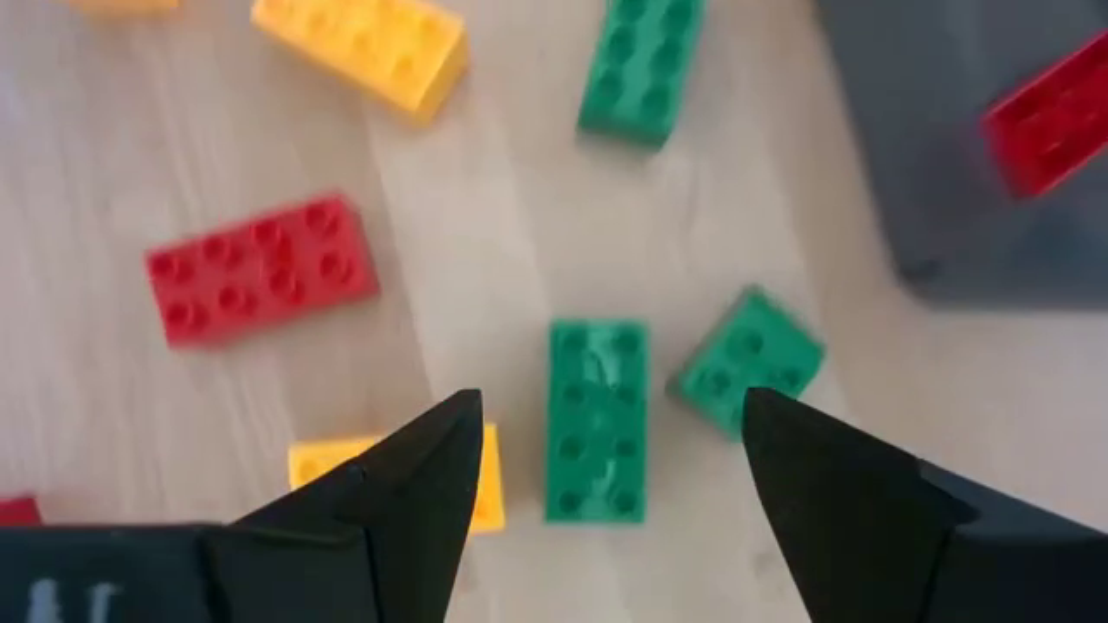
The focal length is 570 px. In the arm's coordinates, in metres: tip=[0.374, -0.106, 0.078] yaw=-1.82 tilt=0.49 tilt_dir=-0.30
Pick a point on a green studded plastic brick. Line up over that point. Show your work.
Green studded plastic brick: at (598, 346)
Spot straight below the gripper: (586, 402)
Offset right in the image: about 0.003 m
Offset up in the image: about 0.016 m
Image right, in the arm's axes = (cos(yaw), sin(yaw)) = (cos(-1.82), sin(-1.82)) = (-0.247, -0.969)
Image up, in the arm's axes = (-sin(yaw), cos(yaw)) = (0.969, -0.247)
Move = offset right * image right + offset up * image up = 0.003 * (-0.247, -0.969) + 0.016 * (0.969, -0.247) = (0.015, -0.007) m
Goal = tip + move = (0.374, -0.106) + (0.015, -0.007) = (0.389, -0.113) m
Length of the move = sqrt(0.015^2 + (-0.007)^2) = 0.017 m
Lined up already (within 0.02 m)? 0.017 < 0.02, so yes
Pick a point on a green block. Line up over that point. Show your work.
Green block: at (759, 353)
Spot straight below the gripper: (586, 402)
Offset right in the image: about 0.054 m
Offset up in the image: about 0.015 m
Image right, in the arm's axes = (cos(yaw), sin(yaw)) = (cos(-1.82), sin(-1.82)) = (-0.247, -0.969)
Image up, in the arm's axes = (-sin(yaw), cos(yaw)) = (0.969, -0.247)
Move = offset right * image right + offset up * image up = 0.054 * (-0.247, -0.969) + 0.015 * (0.969, -0.247) = (0.001, -0.056) m
Goal = tip + move = (0.374, -0.106) + (0.001, -0.056) = (0.375, -0.162) m
Length of the move = sqrt(0.001^2 + (-0.056)^2) = 0.056 m
Lined up already (within 0.02 m)? 0.056 >= 0.02, so no
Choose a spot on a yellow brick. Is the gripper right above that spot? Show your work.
Yellow brick: at (390, 42)
Spot straight below the gripper: (586, 402)
Offset right in the image: about -0.063 m
Offset up in the image: about 0.113 m
Image right, in the arm's axes = (cos(yaw), sin(yaw)) = (cos(-1.82), sin(-1.82)) = (-0.247, -0.969)
Image up, in the arm's axes = (-sin(yaw), cos(yaw)) = (0.969, -0.247)
Move = offset right * image right + offset up * image up = -0.063 * (-0.247, -0.969) + 0.113 * (0.969, -0.247) = (0.125, 0.033) m
Goal = tip + move = (0.374, -0.106) + (0.125, 0.033) = (0.499, -0.073) m
Length of the move = sqrt(0.125^2 + 0.033^2) = 0.129 m
Lined up (within 0.02 m)? 0.129 >= 0.02, so no
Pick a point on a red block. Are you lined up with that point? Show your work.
Red block: at (283, 265)
Spot straight below the gripper: (586, 402)
Offset right in the image: about -0.094 m
Offset up in the image: about 0.040 m
Image right, in the arm's axes = (cos(yaw), sin(yaw)) = (cos(-1.82), sin(-1.82)) = (-0.247, -0.969)
Image up, in the arm's axes = (-sin(yaw), cos(yaw)) = (0.969, -0.247)
Move = offset right * image right + offset up * image up = -0.094 * (-0.247, -0.969) + 0.040 * (0.969, -0.247) = (0.062, 0.081) m
Goal = tip + move = (0.374, -0.106) + (0.062, 0.081) = (0.436, -0.025) m
Length of the move = sqrt(0.062^2 + 0.081^2) = 0.102 m
Lined up (within 0.02 m)? 0.102 >= 0.02, so no
